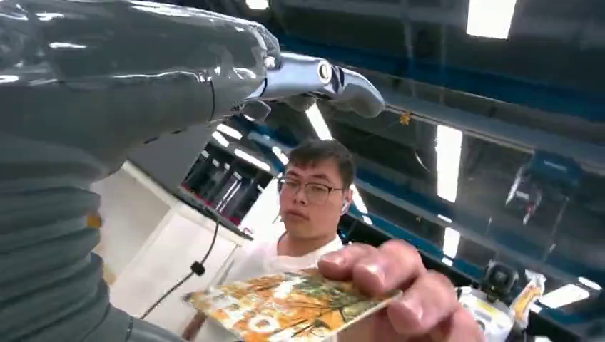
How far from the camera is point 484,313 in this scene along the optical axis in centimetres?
166.6

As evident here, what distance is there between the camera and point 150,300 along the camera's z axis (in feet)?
1.714

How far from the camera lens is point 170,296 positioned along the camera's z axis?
0.559m

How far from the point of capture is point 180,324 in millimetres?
602

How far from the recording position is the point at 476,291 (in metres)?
1.771

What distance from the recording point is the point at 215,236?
552 millimetres

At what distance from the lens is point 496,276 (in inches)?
71.97
